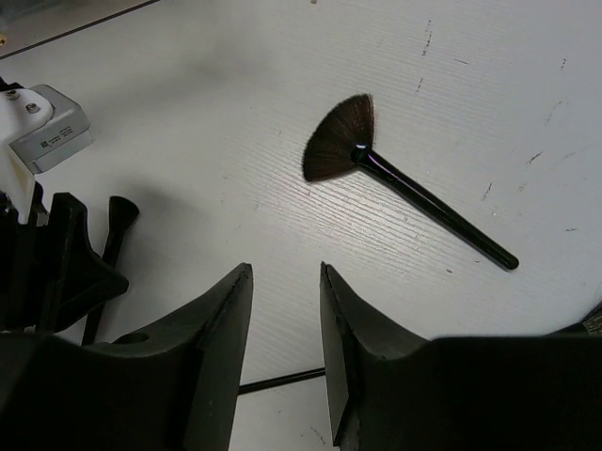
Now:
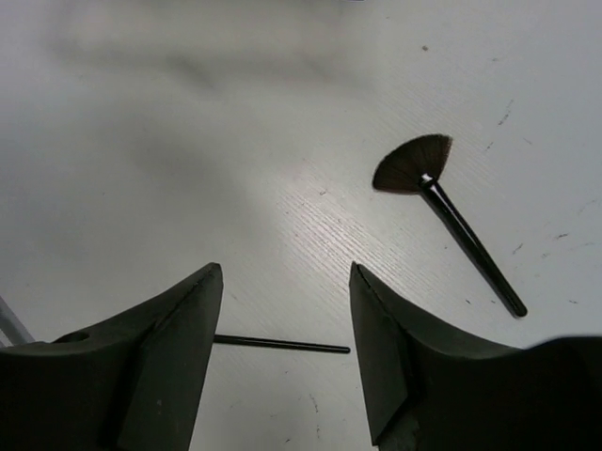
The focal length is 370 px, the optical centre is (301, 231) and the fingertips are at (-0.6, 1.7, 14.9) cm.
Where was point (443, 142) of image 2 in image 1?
[362, 103]
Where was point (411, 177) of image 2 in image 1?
[341, 155]
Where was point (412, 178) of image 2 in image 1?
[343, 156]
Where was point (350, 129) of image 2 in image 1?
[261, 124]
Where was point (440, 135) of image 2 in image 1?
[358, 96]
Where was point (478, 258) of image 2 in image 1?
[444, 220]
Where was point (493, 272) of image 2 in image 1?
[466, 230]
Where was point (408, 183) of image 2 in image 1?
[341, 163]
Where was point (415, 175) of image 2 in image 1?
[345, 151]
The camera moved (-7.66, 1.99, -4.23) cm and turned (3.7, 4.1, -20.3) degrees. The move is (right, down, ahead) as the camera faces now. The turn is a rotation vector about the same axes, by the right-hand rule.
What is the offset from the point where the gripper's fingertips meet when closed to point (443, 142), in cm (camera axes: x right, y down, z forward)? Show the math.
In image 1: (362, 103)
Lens distortion: small
Without the rotation = (362, 103) rotated by (-3.7, -4.1, 20.3) degrees = (370, 154)
Disparity in x = 370 - 443 = -73 px
Pixels from centre = 370 - 301 = 69 px
Depth = (focal length * move right - pixels from centre * move ahead) / disparity = (370 * (-7.66) - 69 * (-4.23)) / (-73) = (-2834.2 - (-291.87)) / (-73) = -2542.33 / (-73) = 34.8 cm
Right of the camera = (x - centre x) * depth / focal length = (443 - 301) * 34.8 / 370 = 13.4 cm
Down from the camera = (y - centre y) * depth / focal length = (142 - 231) * 34.8 / 370 = -8.4 cm
Offset = (right, down, depth) - fingertips = (13.4, -8.4, 34.8) - (-0.6, 1.7, 14.9) = (14.0, -10.1, 19.9) cm
Between the fingers? no
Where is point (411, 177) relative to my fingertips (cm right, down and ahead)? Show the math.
In image 1: (341, 155)
Lens distortion: small
Without the rotation = (341, 155) rotated by (-3.7, -4.1, 20.3) degrees = (334, 193)
Disparity in x = 334 - 411 = -77 px
Pixels from centre = 334 - 301 = 33 px
Depth = (focal length * move right - pixels from centre * move ahead) / disparity = (370 * (-7.66) - 33 * (-4.23)) / (-77) = (-2834.2 - (-139.59)) / (-77) = -2694.61 / (-77) = 35.0 cm
Right of the camera = (x - centre x) * depth / focal length = (411 - 301) * 35.0 / 370 = 10.4 cm
Down from the camera = (y - centre y) * depth / focal length = (177 - 231) * 35.0 / 370 = -5.1 cm
Offset = (right, down, depth) - fingertips = (10.4, -5.1, 35.0) - (-0.6, 1.7, 14.9) = (11.0, -6.8, 20.1) cm
Between the fingers? no
